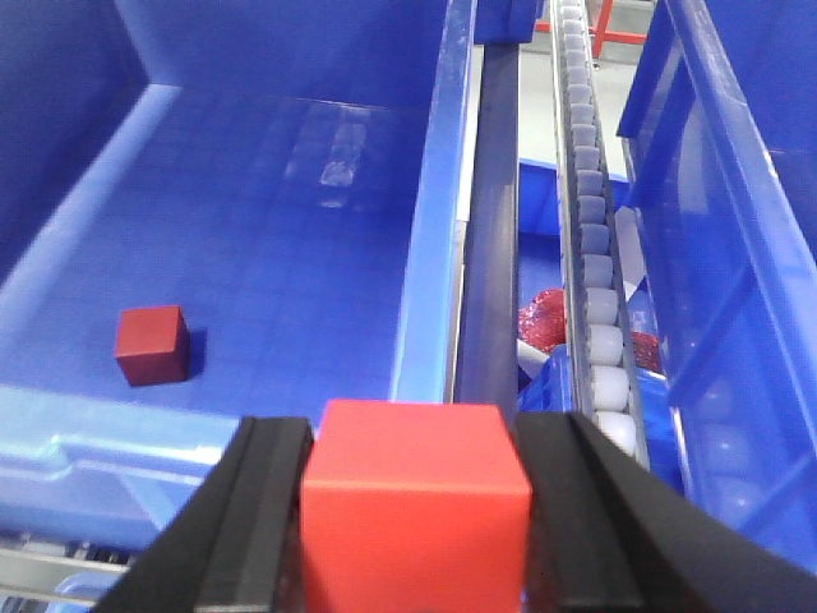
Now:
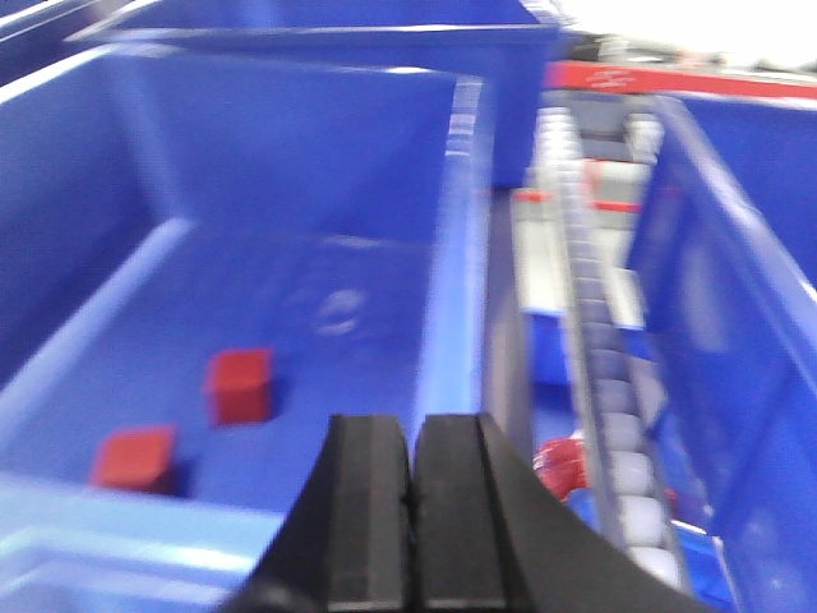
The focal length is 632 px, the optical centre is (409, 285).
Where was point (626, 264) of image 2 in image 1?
[624, 130]
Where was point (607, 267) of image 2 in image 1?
[605, 132]
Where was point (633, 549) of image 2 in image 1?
[598, 413]
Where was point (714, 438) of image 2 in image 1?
[684, 314]
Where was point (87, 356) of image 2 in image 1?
[92, 230]
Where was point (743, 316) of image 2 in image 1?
[724, 204]
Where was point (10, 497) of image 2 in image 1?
[44, 405]
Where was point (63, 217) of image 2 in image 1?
[49, 86]
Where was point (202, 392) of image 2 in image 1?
[205, 267]
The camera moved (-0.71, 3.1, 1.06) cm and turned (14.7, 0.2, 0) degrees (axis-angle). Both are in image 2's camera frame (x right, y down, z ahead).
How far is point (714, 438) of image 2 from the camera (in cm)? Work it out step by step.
Match in image 1: (684, 314)
Lens distortion: small
Without the rotation = (684, 314) rotated by (-14.7, -0.2, 0) degrees = (694, 482)
Disparity in y = 482 − 438 = 44 px
Pixels from centre = 482 − 285 = 197 px
Depth = (focal length × move down − pixels from centre × move ahead) ÷ disparity = (632 × 3.1 − 197 × 1.06) ÷ 44 = (1959.2 − 208.82) ÷ 44 = 1750.38 ÷ 44 = 39.8 cm
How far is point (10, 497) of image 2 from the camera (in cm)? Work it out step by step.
Match in image 1: (44, 405)
Lens distortion: small
Without the rotation = (44, 405) rotated by (-14.7, -0.2, 0) degrees = (9, 586)
Disparity in y = 586 − 497 = 89 px
Pixels from centre = 586 − 285 = 301 px
Depth = (focal length × move down − pixels from centre × move ahead) ÷ disparity = (632 × 3.1 − 301 × 1.06) ÷ 89 = (1959.2 − 319.06) ÷ 89 = 1640.14 ÷ 89 = 18.4 cm
